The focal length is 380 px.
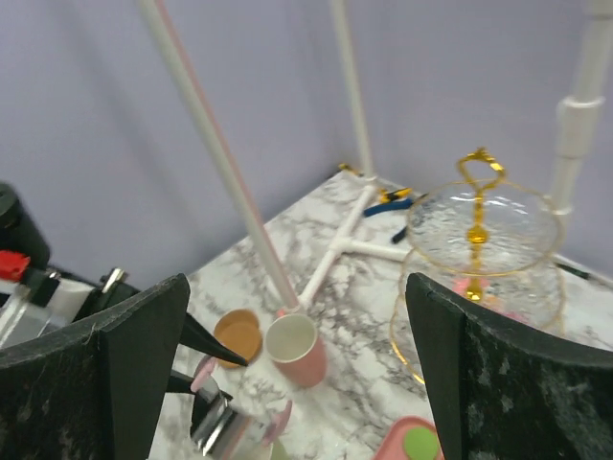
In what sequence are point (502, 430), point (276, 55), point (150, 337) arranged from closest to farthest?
point (502, 430), point (150, 337), point (276, 55)

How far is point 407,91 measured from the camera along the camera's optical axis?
2.353ft

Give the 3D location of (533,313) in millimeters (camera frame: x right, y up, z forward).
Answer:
(282, -102, 469)

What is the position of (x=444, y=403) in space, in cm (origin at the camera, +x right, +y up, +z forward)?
(3.9, -4.9, 10.7)

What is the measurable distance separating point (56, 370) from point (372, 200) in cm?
83.4

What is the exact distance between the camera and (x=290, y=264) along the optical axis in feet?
2.653

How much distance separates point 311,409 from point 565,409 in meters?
0.566

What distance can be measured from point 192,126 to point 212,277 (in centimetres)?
32.8

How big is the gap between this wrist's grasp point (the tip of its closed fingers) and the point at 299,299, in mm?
524

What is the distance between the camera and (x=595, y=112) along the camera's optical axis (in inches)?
15.55

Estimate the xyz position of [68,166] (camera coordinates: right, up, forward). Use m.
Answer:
(-0.435, 0.120, 0.670)

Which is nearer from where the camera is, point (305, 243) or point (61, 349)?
point (61, 349)

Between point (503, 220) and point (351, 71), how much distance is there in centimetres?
43.1

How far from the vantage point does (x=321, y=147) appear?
1.003 m

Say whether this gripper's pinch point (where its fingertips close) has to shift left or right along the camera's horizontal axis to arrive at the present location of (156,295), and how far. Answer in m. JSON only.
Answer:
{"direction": "left", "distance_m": 0.043}

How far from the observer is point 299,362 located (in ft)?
1.723

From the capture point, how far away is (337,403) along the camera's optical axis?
56.3 cm

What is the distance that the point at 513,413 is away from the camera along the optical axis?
7.0 cm

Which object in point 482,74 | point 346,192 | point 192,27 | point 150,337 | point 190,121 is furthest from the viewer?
point 346,192

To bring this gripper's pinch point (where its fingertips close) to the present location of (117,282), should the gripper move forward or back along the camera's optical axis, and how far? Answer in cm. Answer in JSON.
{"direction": "forward", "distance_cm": 11.2}

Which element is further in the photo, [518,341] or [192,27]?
[192,27]

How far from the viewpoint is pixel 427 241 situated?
44.0cm

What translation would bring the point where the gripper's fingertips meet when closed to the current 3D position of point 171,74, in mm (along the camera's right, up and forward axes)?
(-135, 182, 232)

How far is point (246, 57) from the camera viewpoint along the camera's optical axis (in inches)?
30.92

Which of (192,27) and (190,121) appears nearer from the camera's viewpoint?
(192,27)

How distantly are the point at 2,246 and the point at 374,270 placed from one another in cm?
59.4

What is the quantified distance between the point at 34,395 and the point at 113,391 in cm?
2.8
